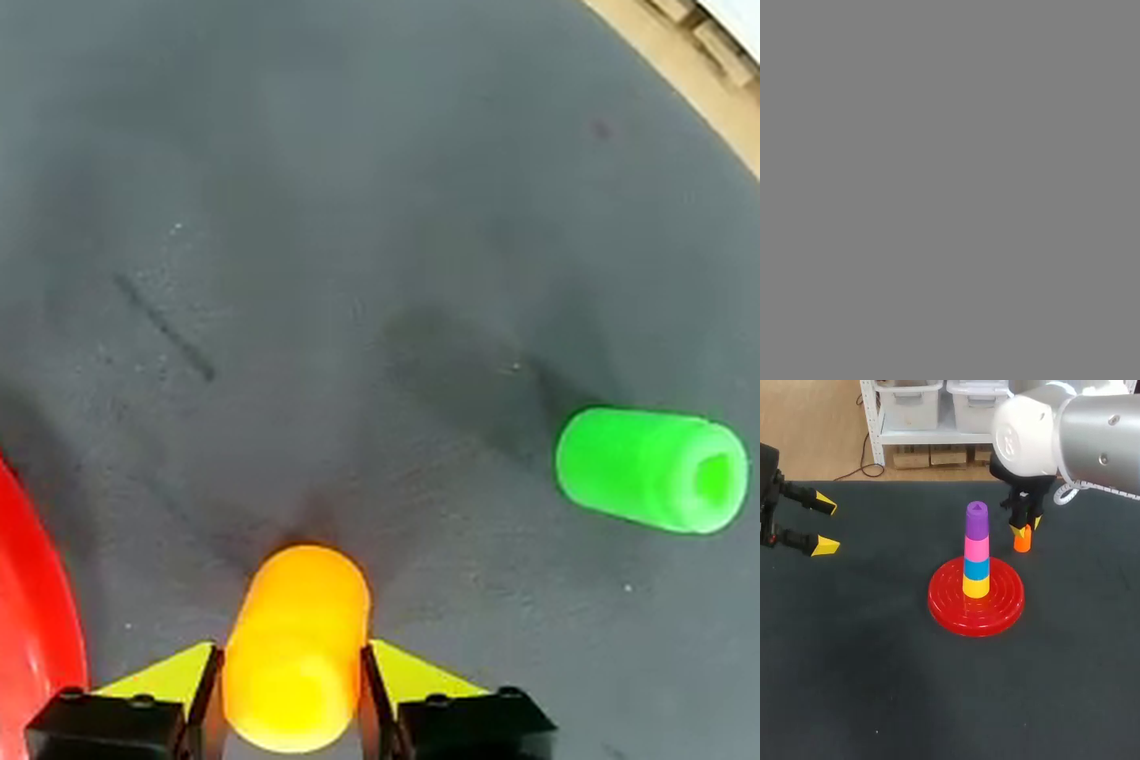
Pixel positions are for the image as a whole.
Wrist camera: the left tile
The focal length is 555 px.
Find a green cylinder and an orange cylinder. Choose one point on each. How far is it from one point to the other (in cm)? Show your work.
Green cylinder: pixel (654, 471), depth ≈ 9.6 cm
Orange cylinder: pixel (296, 649), depth ≈ 9.5 cm
Offset across the image ≈ 7.8 cm
Depth offset = 9.6 − 9.5 = 0.1 cm
Distance = √(offset across the image² + depth offset²) = √(7.8² + 0.1²) = 7.8 cm
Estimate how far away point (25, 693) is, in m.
0.13
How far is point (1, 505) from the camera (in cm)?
13.9
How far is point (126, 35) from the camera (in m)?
0.14
